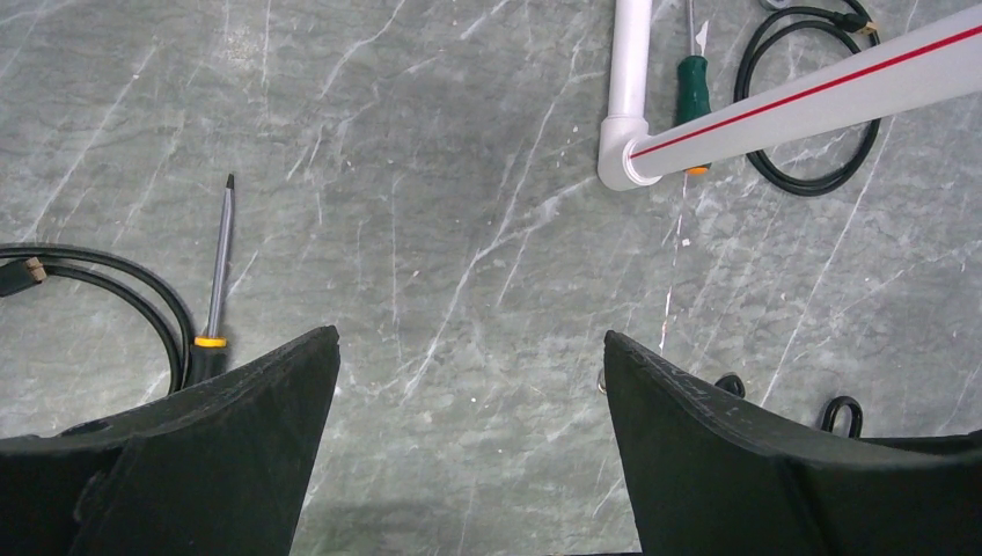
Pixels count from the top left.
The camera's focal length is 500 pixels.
remaining stroke from fingertips to the green-handled screwdriver at pixel [694, 89]: 26.6 cm
hand lateral shift for the green-handled screwdriver at pixel [694, 89]: 15.6 cm to the right
